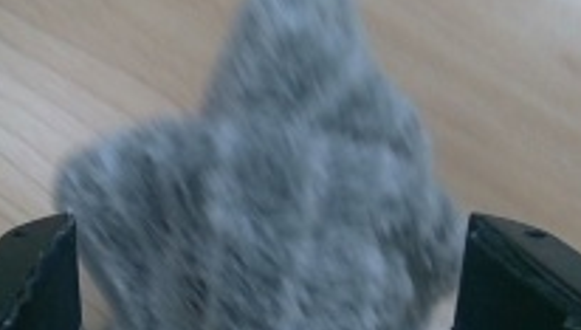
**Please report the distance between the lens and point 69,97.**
The camera is 20.5 cm from point 69,97.

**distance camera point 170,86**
Roughly 21.2 cm.

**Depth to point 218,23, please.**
About 22.6 cm from the camera.

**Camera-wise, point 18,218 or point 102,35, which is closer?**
It's point 18,218.

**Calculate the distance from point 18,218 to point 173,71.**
It's about 7.3 cm.

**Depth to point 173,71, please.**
Around 21.5 cm.

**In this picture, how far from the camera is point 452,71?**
Estimated at 22.8 cm.

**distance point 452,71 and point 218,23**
About 8.5 cm apart.

